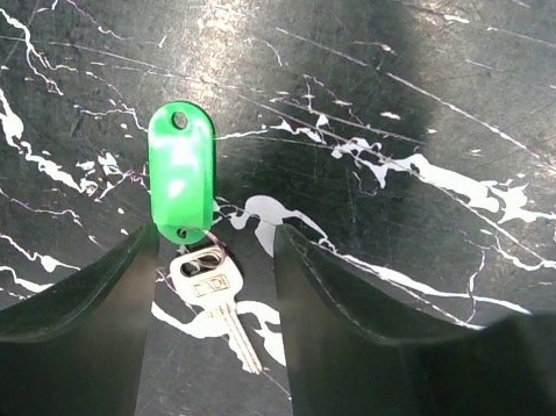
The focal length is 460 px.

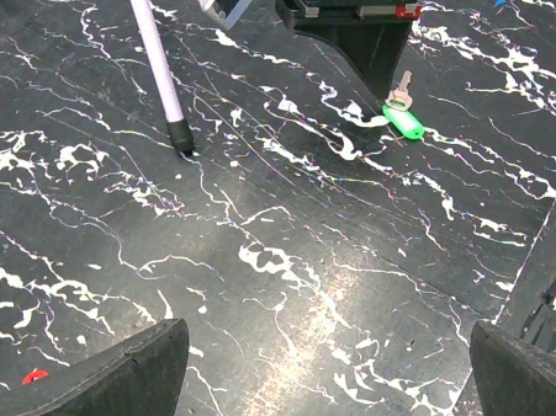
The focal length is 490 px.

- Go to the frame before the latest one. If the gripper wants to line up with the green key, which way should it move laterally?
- Left.
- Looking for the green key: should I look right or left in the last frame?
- Right.
